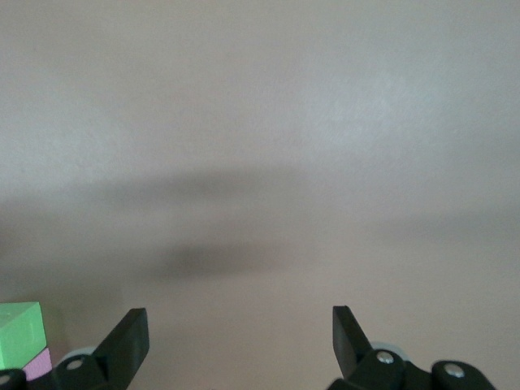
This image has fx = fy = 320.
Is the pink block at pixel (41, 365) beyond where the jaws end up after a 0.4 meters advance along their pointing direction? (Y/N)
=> N
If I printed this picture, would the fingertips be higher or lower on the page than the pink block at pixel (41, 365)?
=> Higher
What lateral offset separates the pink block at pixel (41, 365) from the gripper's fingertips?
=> Left: 0.262 meters
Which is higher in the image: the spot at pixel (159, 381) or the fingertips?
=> The fingertips
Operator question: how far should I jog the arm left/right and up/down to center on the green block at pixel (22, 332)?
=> Left: 0.265 meters, then down: 0.120 meters
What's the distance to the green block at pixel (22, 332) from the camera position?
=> 0.361 meters
